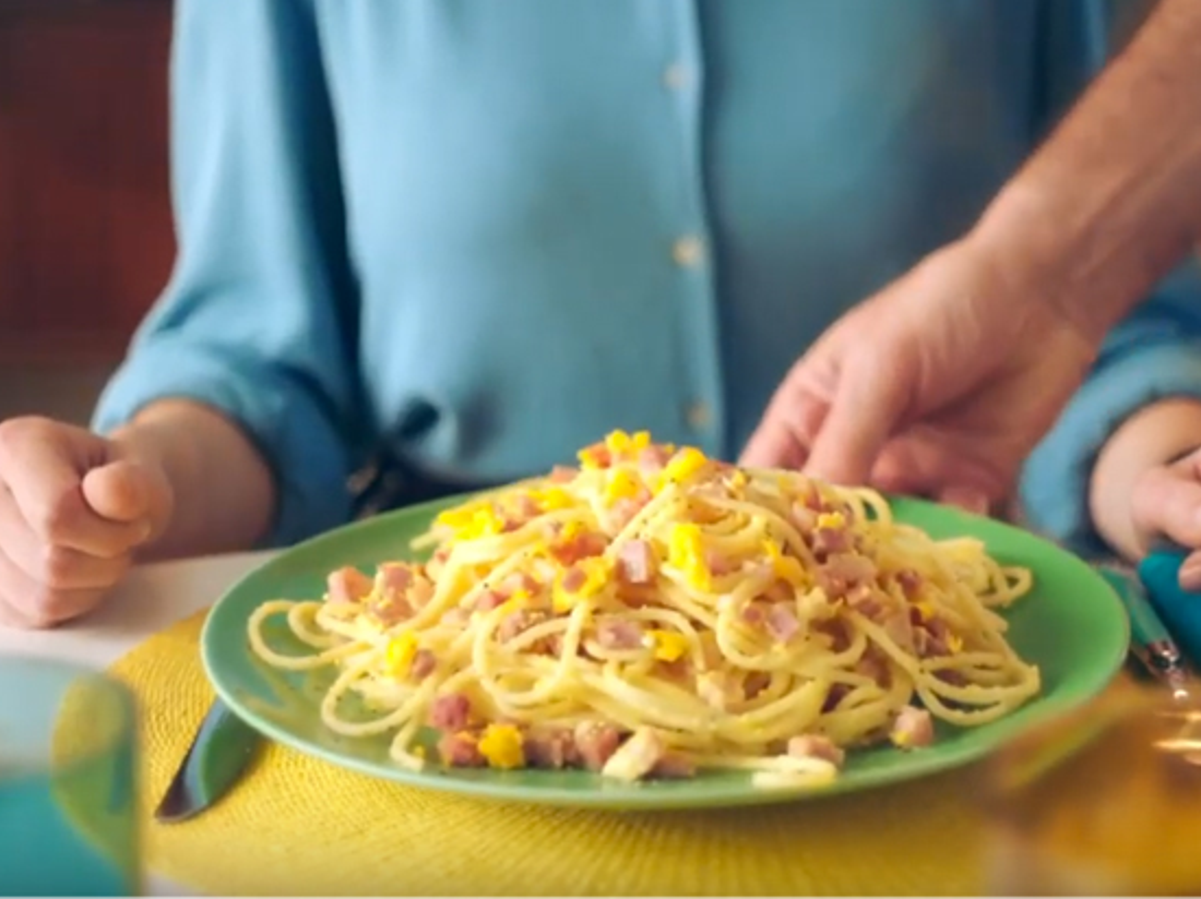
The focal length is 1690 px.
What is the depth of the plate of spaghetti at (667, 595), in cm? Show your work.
Endpoints: (207, 618), (1127, 618)
Real span ≈ 31.4 cm
Span in the image = 1127 − 207 = 920 px
Depth = focal length × real span ÷ span in the image = 1690 × 31.4 ÷ 920 = 57.7 cm
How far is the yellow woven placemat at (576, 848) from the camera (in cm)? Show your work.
Endpoints: (144, 772), (976, 772)
Real span ≈ 23.0 cm
Span in the image = 976 − 144 = 832 px
Depth = focal length × real span ÷ span in the image = 1690 × 23.0 ÷ 832 = 46.7 cm
